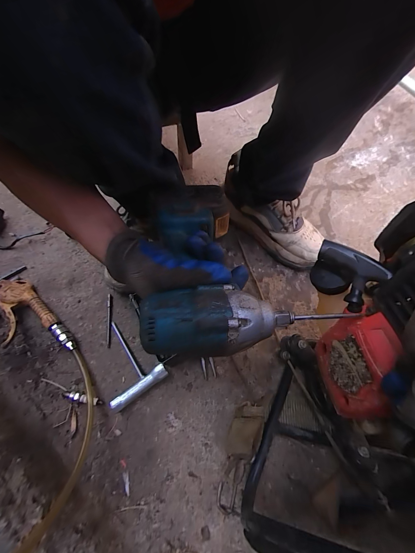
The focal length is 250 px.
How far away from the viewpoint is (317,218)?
2.038ft

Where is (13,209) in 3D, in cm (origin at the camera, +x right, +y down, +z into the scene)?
(-45.1, -15.6, 57.6)

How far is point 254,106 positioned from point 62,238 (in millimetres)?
777

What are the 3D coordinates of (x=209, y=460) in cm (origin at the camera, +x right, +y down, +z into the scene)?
(0.3, 25.7, 34.6)

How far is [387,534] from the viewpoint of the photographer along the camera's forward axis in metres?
0.310

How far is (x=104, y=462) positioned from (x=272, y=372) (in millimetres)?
280

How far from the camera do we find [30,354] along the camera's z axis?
0.424m

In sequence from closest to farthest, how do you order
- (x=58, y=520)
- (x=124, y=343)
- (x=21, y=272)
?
1. (x=58, y=520)
2. (x=124, y=343)
3. (x=21, y=272)

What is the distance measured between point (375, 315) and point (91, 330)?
1.389 ft

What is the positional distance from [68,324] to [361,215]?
2.363 feet

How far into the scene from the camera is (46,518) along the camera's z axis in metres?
0.241

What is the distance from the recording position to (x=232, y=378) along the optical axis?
0.401 meters

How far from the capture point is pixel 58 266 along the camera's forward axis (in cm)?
51.0

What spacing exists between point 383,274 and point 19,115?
388 mm

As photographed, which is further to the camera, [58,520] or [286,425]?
[286,425]

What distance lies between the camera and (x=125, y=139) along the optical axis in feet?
0.724

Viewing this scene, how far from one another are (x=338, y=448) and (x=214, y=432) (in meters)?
0.167

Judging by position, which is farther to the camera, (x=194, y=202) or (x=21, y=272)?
(x=21, y=272)

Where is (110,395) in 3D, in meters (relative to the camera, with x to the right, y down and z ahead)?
(-0.151, 0.185, 0.386)

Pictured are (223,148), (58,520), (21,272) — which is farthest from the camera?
(223,148)

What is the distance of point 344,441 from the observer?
333 millimetres

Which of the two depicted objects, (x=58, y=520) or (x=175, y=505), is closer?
(x=58, y=520)

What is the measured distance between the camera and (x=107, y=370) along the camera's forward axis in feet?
1.335
